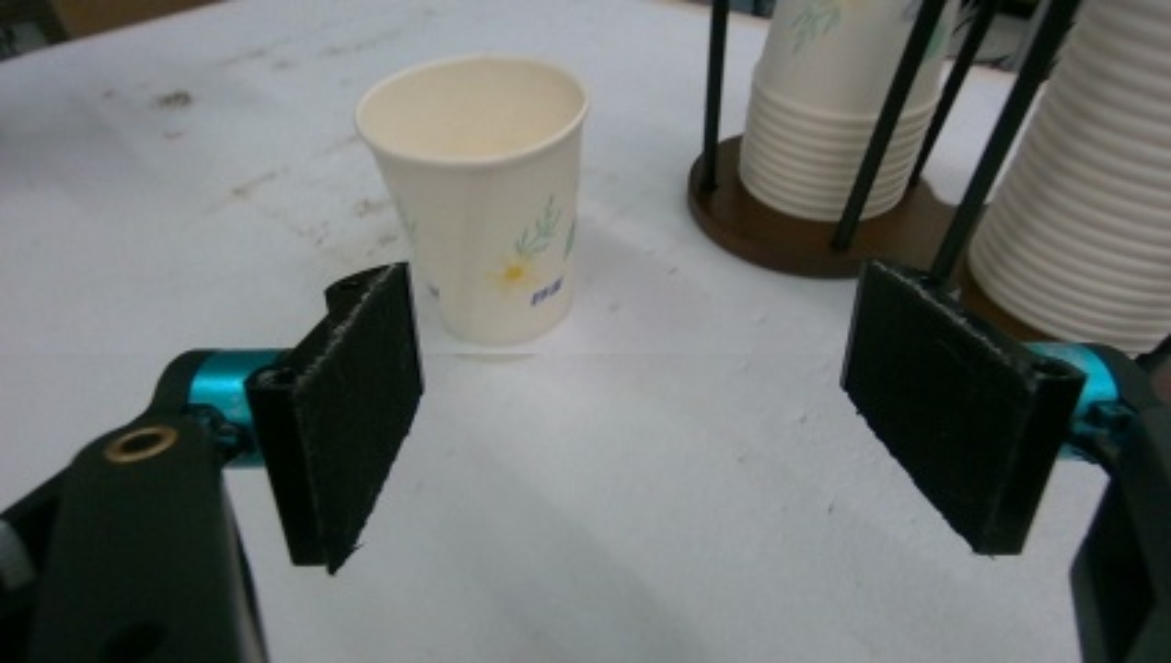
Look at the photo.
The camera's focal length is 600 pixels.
[request] Could you tell me the width of the empty paper cup in inches?
[reply] 2.2 inches.
[request] Checking: how far is the empty paper cup from my camera right now in inches?
[reply] 6.6 inches.
[request] Can you estimate how long the empty paper cup is in inches?
[reply] 3.9 inches.
